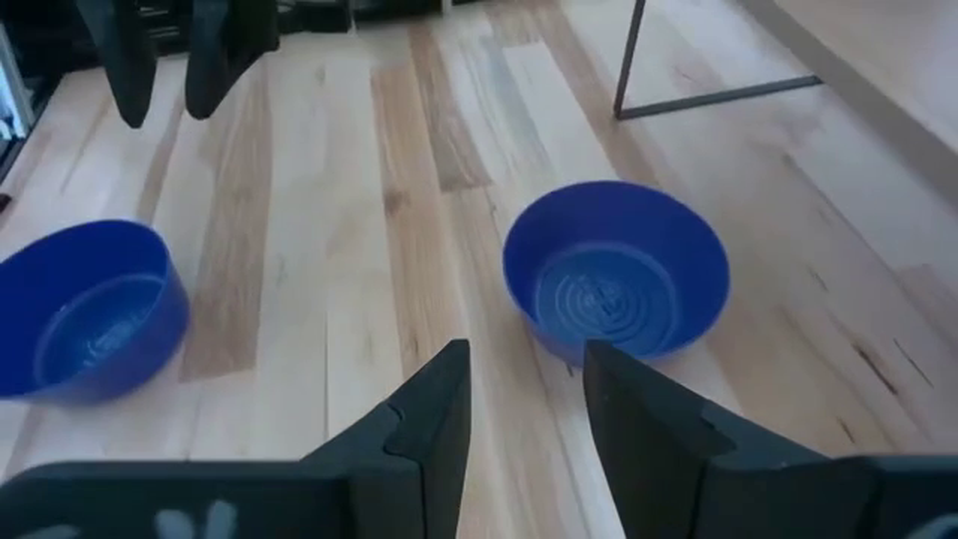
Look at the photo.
How far would the fingers have to move in a straight line to touch the blue bowl at x=95, y=304, in inches?
Answer:
I estimate 13.2 inches.
